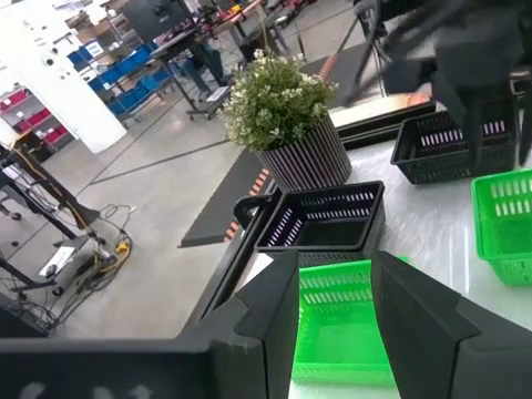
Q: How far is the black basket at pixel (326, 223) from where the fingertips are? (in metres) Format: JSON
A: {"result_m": 0.418}
